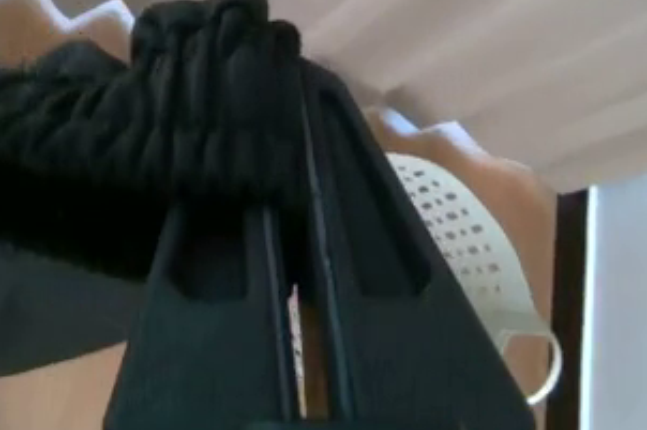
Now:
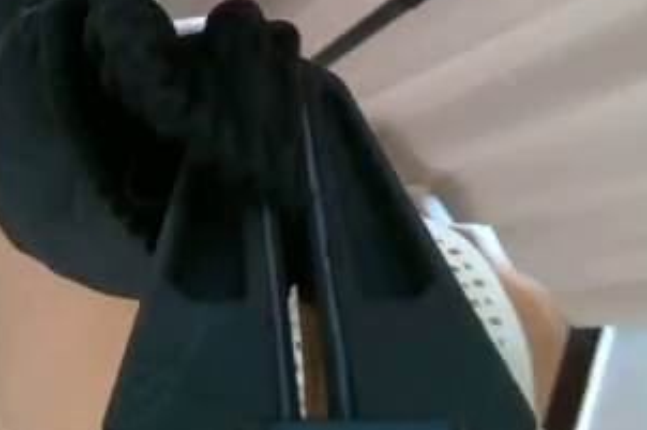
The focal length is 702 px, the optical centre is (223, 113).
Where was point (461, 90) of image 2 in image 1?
[384, 9]
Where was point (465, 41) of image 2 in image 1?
out of view
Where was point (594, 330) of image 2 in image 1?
[581, 192]
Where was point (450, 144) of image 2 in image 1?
[392, 61]
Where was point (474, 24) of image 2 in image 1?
out of view
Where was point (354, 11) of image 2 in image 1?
out of view
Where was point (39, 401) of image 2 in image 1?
out of view
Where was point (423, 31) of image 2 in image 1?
out of view
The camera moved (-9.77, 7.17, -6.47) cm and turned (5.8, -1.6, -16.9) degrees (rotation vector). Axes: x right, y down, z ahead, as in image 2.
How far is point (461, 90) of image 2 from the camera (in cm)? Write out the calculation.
In image 1: (384, 9)
Lens distortion: small
Corrected for the turn = (384, 9) rotated by (-5.8, 1.6, 16.9) degrees = (416, 133)
Parallax in x = 416 - 461 = -45 px
Pixels from centre = 416 - 223 = 193 px
Depth = (focal length * move right - pixels from centre * move ahead) / parallax = (702 * (-9.77) - 193 * (-6.47)) / (-45) = (-6858.54 - (-1248.71)) / (-45) = -5609.83 / (-45) = 124.7 cm
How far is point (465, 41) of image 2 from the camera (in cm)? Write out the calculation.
In image 1: out of view, so can't triangulate
Depth by eye: about 106.7 cm
